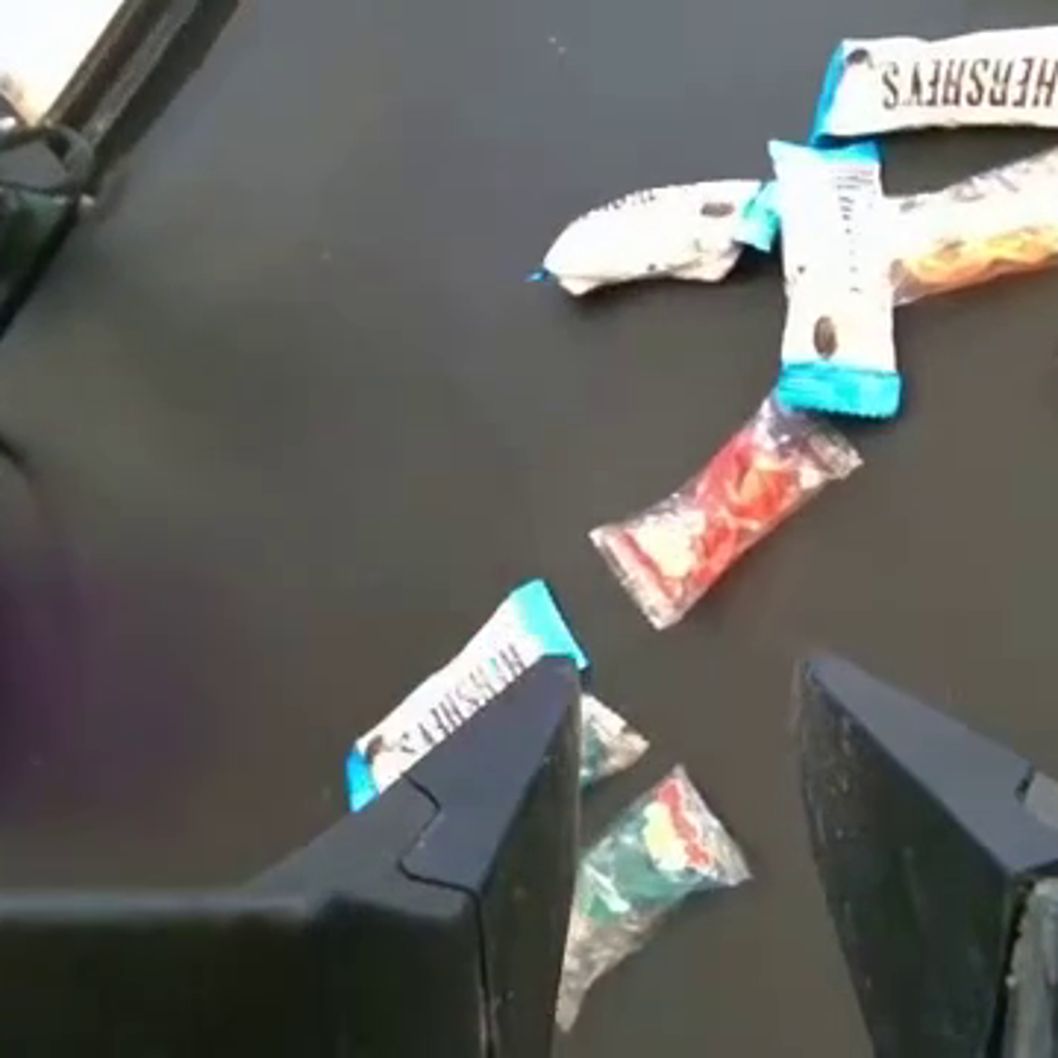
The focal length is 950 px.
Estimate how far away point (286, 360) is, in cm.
40.6
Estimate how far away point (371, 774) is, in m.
0.316
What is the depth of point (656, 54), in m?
0.354
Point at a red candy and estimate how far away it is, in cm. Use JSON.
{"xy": [671, 548], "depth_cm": 29.2}
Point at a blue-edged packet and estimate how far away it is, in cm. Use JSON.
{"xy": [1038, 74], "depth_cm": 26.6}
